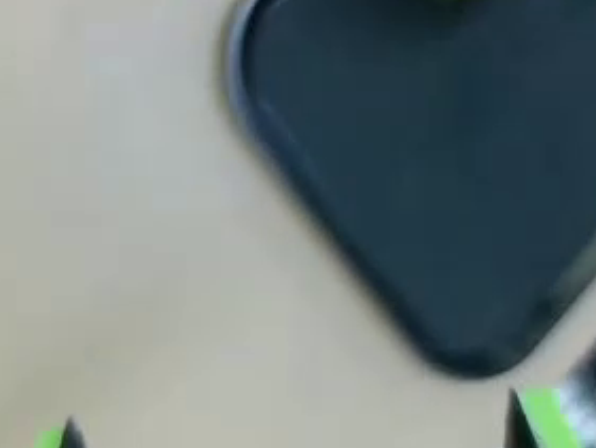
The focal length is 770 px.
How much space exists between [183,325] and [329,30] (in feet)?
0.549

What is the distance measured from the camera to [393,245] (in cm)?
41.8

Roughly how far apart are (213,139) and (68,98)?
0.074 m

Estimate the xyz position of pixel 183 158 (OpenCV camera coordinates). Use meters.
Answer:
(-0.056, -0.032, 0.374)

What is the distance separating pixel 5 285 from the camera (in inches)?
13.76

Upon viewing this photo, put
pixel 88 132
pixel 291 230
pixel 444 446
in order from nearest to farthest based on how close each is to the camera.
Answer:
pixel 88 132, pixel 291 230, pixel 444 446

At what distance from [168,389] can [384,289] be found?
12.6 centimetres

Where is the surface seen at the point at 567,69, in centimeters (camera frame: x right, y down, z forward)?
(16.5, -9.1, 44.7)

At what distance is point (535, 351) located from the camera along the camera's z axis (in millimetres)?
465

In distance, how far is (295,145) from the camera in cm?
39.1

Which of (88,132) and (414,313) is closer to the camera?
(88,132)

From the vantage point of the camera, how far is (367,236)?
0.412 meters

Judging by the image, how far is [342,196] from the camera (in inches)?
15.88

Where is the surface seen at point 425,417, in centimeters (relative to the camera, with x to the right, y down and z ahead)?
(7.5, 11.3, 44.2)

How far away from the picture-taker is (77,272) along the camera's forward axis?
14.23 inches

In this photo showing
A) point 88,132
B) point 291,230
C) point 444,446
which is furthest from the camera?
point 444,446

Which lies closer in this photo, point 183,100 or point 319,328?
point 183,100

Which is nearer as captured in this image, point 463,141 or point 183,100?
point 183,100

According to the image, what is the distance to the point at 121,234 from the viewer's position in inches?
14.47

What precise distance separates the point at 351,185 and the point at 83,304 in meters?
0.149

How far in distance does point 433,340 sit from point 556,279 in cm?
9.3

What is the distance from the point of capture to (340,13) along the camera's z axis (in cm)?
39.1

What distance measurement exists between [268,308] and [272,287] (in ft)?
0.037
